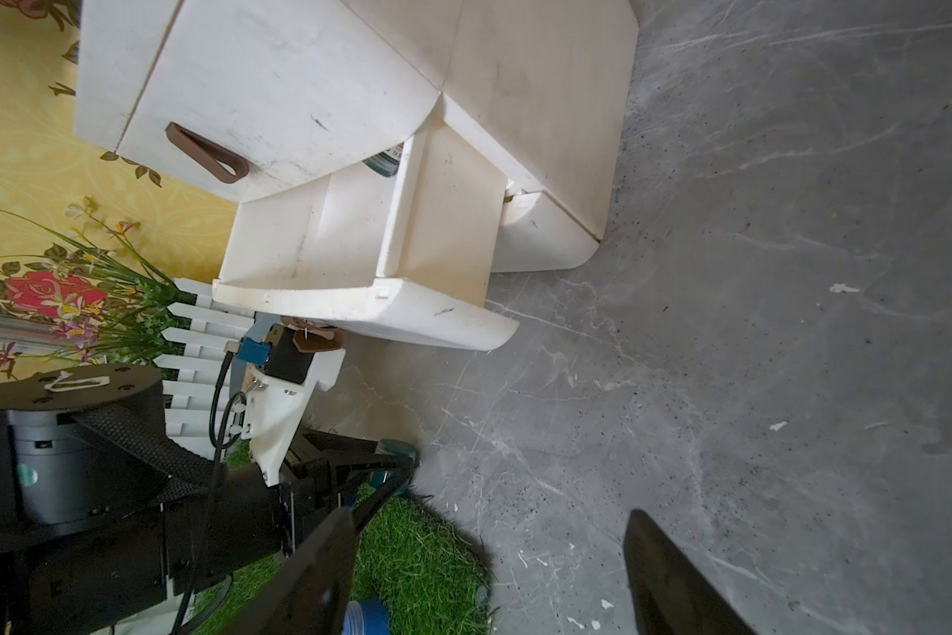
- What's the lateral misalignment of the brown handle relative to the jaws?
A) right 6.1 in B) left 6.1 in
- B
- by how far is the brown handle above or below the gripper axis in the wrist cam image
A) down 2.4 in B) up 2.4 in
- B
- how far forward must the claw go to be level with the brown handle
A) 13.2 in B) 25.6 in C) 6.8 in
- C
